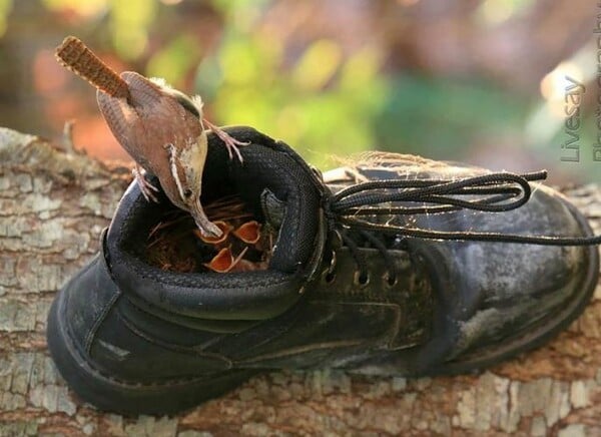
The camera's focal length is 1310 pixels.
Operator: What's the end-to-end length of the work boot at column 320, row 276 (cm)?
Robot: 29.5 cm.
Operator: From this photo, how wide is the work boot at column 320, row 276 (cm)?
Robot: 12.3 cm.
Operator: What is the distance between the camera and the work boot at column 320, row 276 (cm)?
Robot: 68.5 cm.
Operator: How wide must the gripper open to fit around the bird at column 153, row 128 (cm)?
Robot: 4.4 cm.
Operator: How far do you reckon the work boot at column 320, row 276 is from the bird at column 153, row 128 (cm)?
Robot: 11.7 cm.
